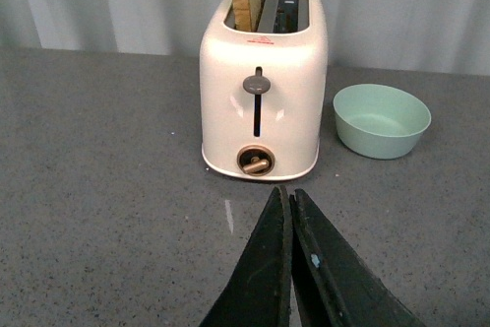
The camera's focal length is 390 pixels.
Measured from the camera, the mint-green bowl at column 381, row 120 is 54 cm away.
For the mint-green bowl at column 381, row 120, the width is 11 cm.
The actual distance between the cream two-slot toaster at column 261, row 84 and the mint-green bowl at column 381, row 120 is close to 27 cm.
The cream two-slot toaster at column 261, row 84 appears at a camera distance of 34 cm.
